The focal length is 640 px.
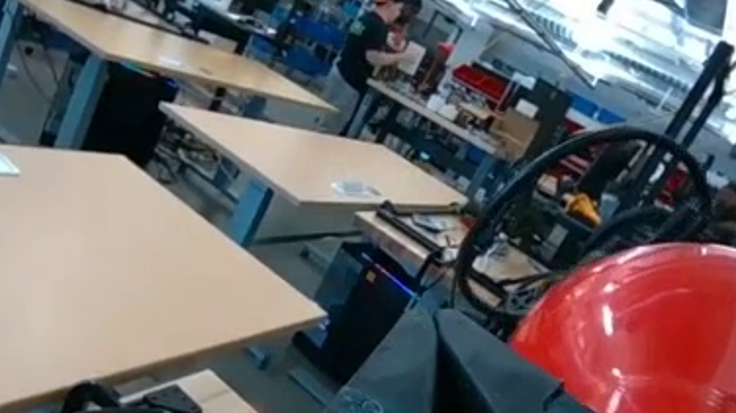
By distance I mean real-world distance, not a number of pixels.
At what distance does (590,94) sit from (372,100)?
71.77 inches

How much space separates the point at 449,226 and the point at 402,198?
250mm

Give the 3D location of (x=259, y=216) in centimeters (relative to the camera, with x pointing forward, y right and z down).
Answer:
(255.8, -43.4, 4.2)

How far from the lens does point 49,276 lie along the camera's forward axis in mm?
1057

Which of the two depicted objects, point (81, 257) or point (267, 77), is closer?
point (81, 257)

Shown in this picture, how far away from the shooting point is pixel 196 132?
2.38 metres

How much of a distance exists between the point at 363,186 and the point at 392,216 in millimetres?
292

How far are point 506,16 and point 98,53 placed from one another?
12.040 feet

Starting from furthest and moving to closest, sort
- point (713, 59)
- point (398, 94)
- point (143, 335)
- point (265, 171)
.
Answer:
point (398, 94)
point (265, 171)
point (713, 59)
point (143, 335)

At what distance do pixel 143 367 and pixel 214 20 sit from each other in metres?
3.58

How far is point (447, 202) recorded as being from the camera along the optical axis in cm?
315.1

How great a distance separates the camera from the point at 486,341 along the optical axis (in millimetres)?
89

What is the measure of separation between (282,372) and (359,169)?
0.99m

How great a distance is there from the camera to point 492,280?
2.21 meters

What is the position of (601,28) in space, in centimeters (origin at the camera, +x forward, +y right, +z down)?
(515.5, 190.0, -144.2)

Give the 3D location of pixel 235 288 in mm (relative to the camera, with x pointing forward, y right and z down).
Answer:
(1348, -280, 175)

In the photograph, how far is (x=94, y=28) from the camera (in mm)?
2923

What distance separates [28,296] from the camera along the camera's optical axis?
97.8 cm

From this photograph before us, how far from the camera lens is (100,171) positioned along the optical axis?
1.59m

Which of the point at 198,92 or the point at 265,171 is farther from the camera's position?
the point at 198,92

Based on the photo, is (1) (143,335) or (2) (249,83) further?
(2) (249,83)

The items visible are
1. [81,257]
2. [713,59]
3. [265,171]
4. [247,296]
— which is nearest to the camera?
[81,257]

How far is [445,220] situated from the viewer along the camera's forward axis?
2782 millimetres
